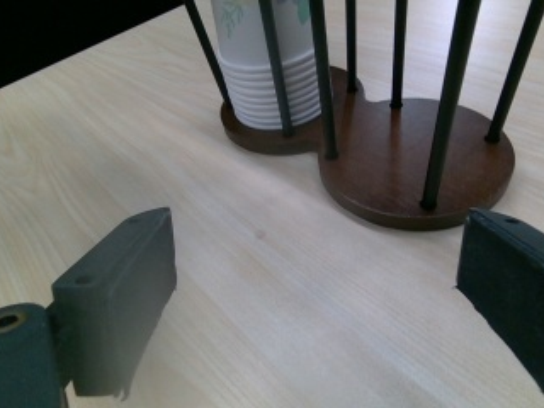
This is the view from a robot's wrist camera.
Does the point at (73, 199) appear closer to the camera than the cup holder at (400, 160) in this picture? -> Nope.
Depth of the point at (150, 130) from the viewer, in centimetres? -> Its depth is about 30 cm.
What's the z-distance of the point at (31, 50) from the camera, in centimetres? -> I'd estimate 54 cm.
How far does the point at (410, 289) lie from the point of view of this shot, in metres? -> It's roughly 0.16 m from the lens.
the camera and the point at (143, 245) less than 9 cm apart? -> Yep.
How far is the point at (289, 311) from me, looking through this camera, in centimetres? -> That's 17 cm.
